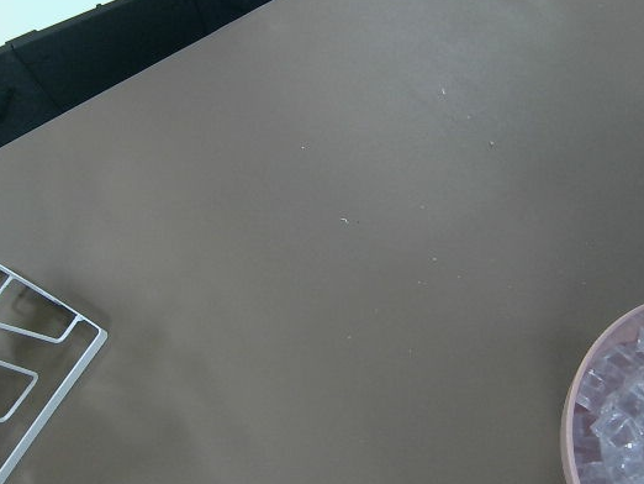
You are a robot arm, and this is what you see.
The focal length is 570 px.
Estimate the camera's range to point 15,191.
0.544 meters
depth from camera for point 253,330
0.475 meters
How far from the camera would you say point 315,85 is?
0.569 meters
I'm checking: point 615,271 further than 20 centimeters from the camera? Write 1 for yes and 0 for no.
1
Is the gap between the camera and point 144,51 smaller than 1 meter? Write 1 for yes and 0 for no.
1
